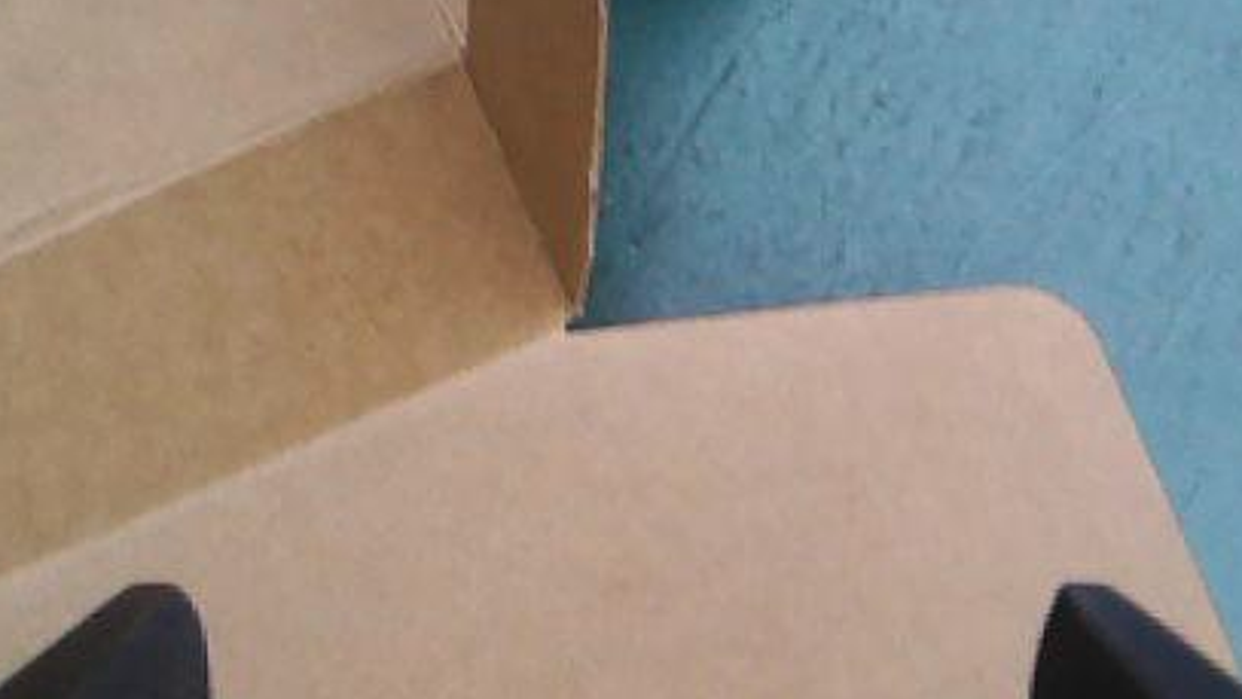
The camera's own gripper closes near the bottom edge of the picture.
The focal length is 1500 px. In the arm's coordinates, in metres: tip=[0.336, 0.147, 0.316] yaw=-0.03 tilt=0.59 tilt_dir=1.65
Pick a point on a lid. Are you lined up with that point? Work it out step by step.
Lid: pixel (630, 550)
Where the gripper would land: (663, 660)
Gap right in the image ≈ -0.009 m
Gap up in the image ≈ 0.025 m
Image right, in the arm's axes = (cos(yaw), sin(yaw)) = (cos(-0.03), sin(-0.03)) = (1.000, -0.030)
Image up, in the arm's axes = (-sin(yaw), cos(yaw)) = (0.030, 1.000)
Move = gap right × image right + gap up × image up = -0.009 × (1.000, -0.030) + 0.025 × (0.030, 1.000) = (-0.008, 0.025) m
Goal = tip + move = (0.336, 0.147) + (-0.008, 0.025) = (0.328, 0.172) m
Distance to move = √((-0.008)² + 0.025²) = 0.026 m
Lined up (within 0.02 m)? 0.026 ≥ 0.02, so no
